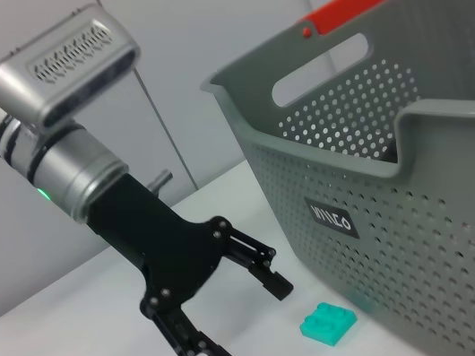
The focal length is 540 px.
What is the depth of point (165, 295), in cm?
36.0
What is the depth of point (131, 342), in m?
0.53
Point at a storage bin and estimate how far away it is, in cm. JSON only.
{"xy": [403, 210], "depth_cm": 27.4}
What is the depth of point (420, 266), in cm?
29.3
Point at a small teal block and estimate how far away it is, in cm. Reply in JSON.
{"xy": [329, 325], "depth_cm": 41.1}
